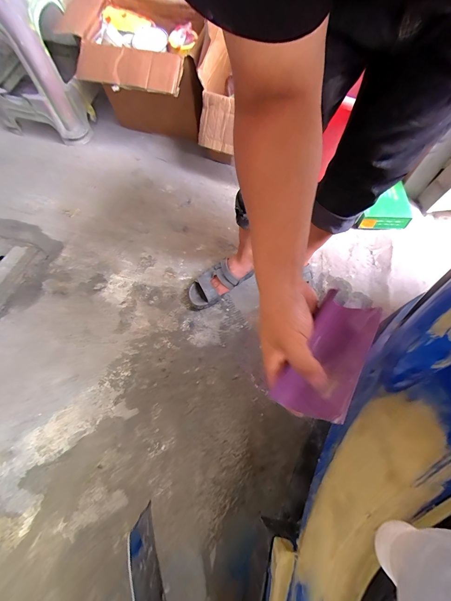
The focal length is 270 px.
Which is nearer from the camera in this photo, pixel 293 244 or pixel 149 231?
pixel 293 244

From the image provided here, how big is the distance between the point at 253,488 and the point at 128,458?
0.321 m

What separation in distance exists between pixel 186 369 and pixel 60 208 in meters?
0.858

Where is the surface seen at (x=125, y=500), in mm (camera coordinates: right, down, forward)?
(-240, 480, 638)

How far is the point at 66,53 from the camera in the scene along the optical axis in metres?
1.147

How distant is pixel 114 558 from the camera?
0.592 m

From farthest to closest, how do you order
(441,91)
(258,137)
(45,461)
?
(45,461) → (441,91) → (258,137)

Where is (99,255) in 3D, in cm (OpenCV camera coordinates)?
(-45.0, -16.2, 95.3)

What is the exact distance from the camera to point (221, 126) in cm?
95.5

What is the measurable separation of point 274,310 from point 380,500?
0.191 metres

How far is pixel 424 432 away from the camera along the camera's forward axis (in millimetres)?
240

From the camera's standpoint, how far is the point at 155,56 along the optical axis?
0.915 m

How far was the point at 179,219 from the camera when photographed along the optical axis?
104.0 cm

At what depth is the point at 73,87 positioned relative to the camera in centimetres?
112.0

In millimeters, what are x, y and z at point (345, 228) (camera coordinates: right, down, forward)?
(323, -194, 716)

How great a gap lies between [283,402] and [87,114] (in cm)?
146.4

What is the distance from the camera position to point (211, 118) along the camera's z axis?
0.952 m

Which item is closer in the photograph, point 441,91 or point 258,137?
point 258,137

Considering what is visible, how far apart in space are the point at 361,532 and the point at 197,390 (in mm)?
550

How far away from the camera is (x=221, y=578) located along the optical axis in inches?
22.82

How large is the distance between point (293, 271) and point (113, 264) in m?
0.806

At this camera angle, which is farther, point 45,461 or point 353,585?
point 45,461

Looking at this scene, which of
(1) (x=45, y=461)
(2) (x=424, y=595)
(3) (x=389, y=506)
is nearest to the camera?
(2) (x=424, y=595)
